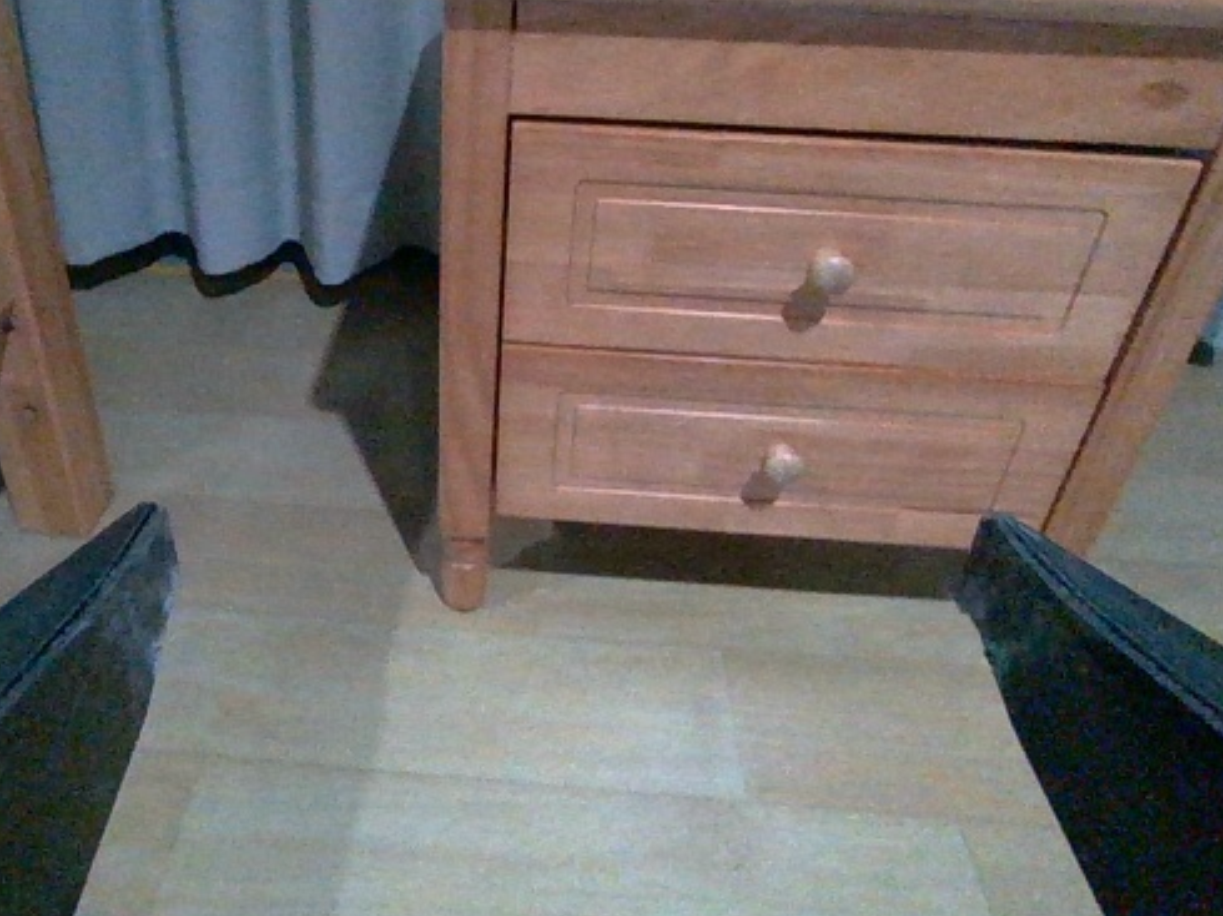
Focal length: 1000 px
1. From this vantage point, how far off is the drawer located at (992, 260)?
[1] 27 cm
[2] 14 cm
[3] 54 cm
3
